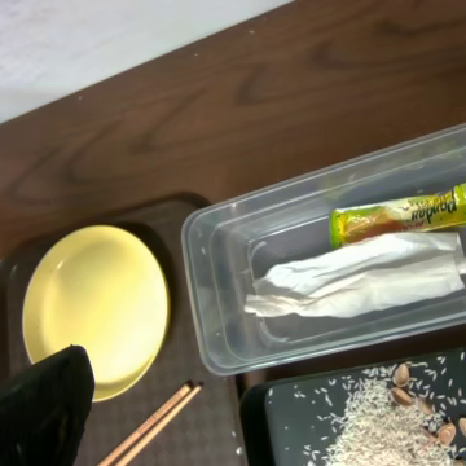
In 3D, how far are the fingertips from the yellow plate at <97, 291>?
440 millimeters.
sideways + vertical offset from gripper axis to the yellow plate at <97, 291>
Left: 224 millimeters, down: 188 millimeters.
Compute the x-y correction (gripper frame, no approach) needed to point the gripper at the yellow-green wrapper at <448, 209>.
Right: 132 millimeters, down: 62 millimeters.
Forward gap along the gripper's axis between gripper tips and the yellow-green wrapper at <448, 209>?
268 millimeters.
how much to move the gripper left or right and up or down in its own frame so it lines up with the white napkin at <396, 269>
Right: 86 millimeters, down: 108 millimeters.
